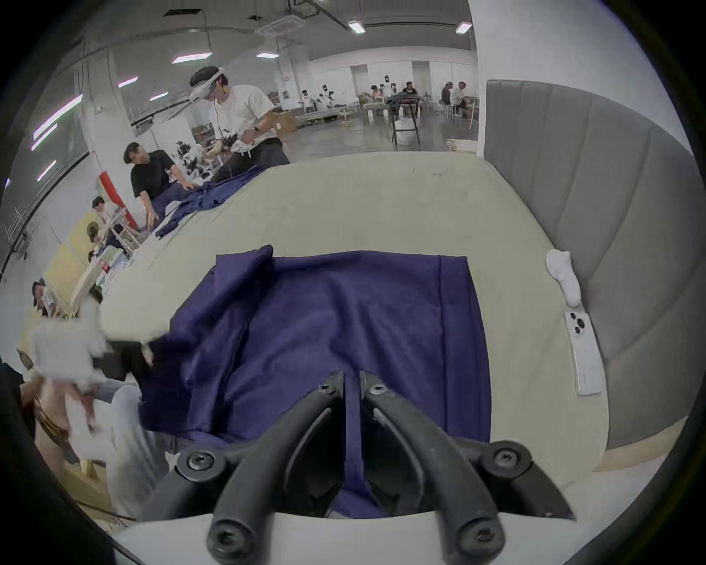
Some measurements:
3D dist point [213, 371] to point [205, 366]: 1.4 centimeters
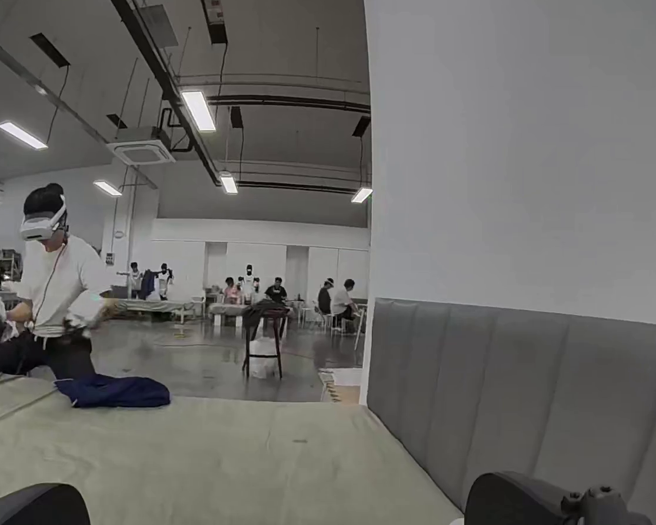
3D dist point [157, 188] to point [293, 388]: 679.6 centimeters
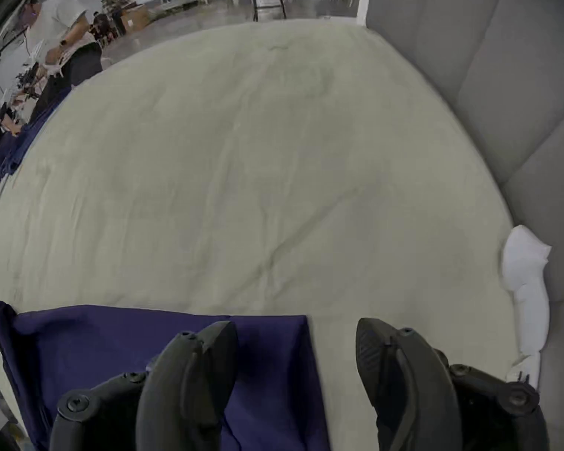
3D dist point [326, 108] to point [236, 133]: 10.7 centimeters
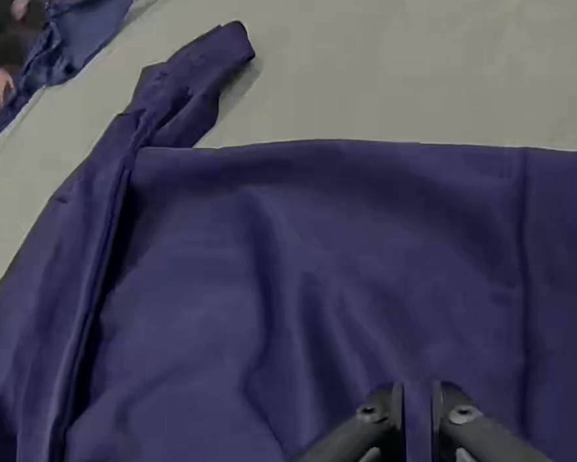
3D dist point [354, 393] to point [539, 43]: 36.4 centimeters
